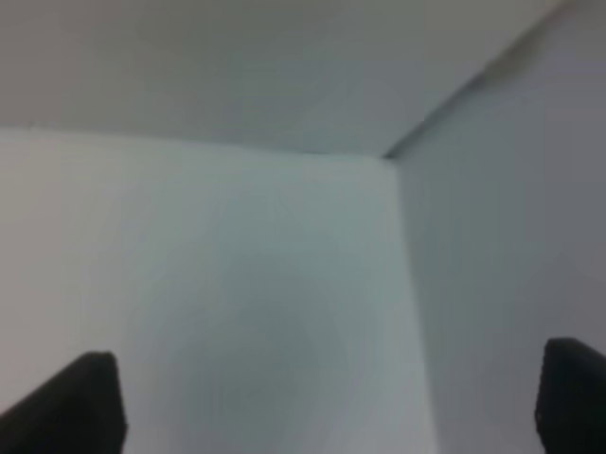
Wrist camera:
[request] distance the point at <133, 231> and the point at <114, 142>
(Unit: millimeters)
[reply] 91 mm
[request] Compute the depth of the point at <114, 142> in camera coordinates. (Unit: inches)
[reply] 21.3 in
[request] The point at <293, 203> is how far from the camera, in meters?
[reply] 0.586 m
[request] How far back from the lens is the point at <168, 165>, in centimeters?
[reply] 55.2 cm
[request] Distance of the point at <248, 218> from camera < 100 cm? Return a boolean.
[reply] true
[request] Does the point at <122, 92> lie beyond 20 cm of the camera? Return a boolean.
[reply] true
